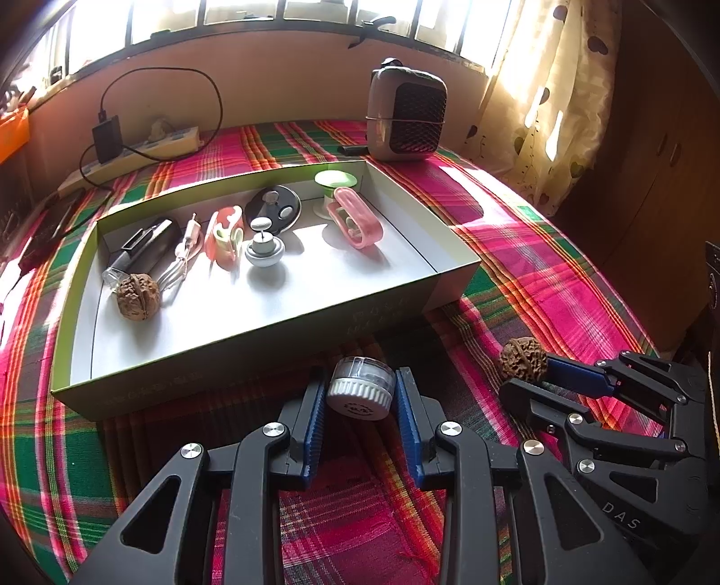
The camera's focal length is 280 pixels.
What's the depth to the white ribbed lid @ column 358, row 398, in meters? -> Approximately 0.103 m
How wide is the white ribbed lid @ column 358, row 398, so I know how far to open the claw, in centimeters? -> Approximately 2.5 cm
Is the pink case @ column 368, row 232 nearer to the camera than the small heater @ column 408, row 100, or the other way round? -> The pink case
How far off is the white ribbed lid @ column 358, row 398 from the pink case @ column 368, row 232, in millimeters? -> Approximately 118 mm
